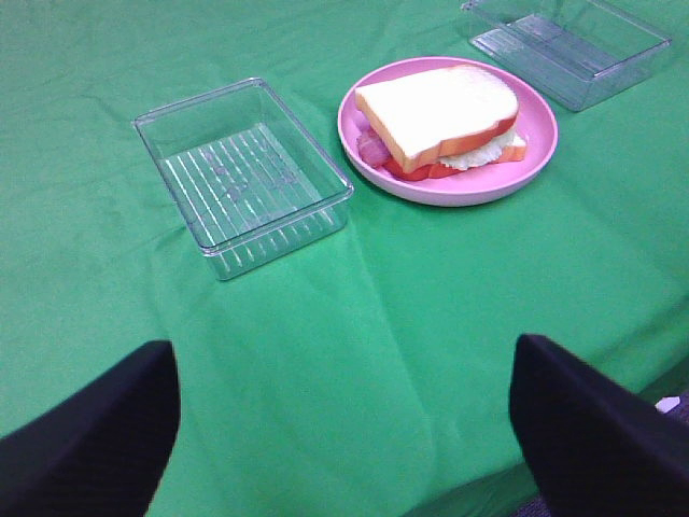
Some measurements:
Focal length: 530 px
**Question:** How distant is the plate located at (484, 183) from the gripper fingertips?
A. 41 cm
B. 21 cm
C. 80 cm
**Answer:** A

